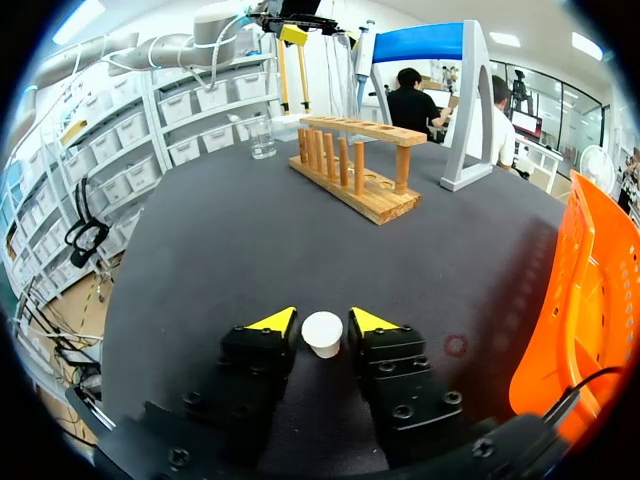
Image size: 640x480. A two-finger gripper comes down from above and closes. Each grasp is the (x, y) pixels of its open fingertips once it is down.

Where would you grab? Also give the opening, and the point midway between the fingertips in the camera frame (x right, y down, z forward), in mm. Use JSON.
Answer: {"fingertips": [[289, 350], [360, 333]], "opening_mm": 43, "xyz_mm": [1, 64, 111]}

